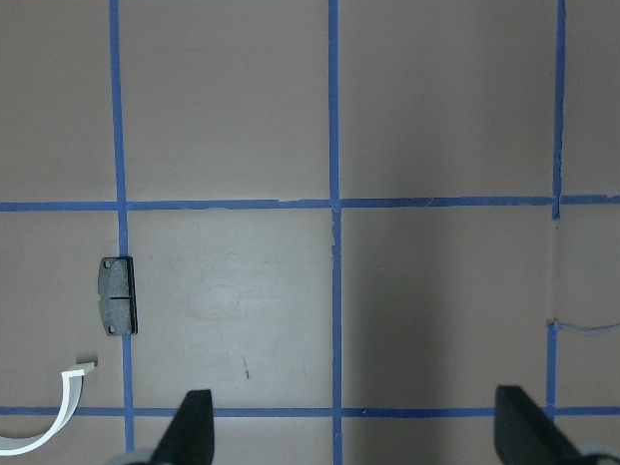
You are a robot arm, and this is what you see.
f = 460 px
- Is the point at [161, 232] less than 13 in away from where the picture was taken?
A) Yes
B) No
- B)
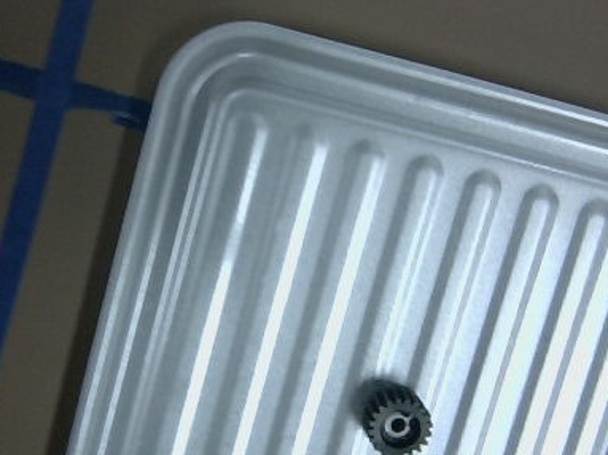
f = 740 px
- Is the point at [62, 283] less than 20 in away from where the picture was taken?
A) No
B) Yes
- B)
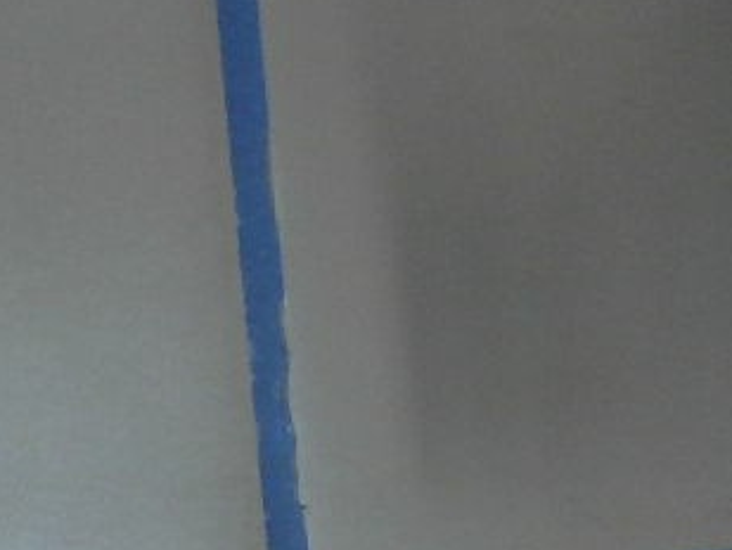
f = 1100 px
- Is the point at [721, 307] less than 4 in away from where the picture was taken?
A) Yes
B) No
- B)
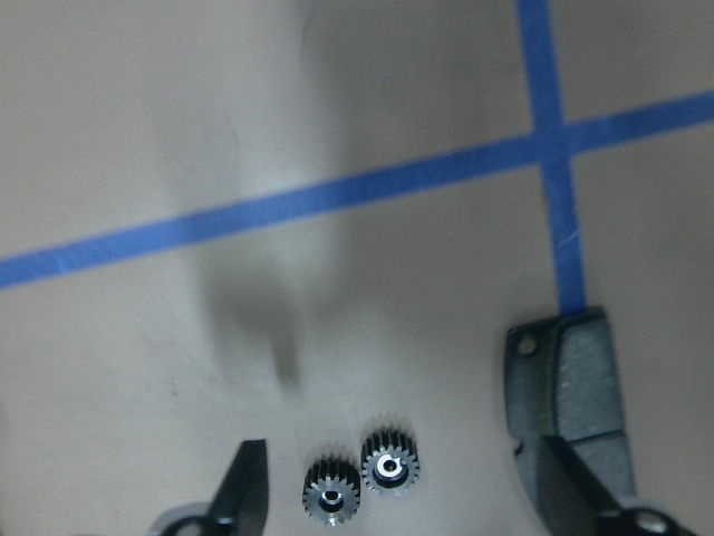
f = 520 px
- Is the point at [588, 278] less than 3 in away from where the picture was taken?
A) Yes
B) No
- B)
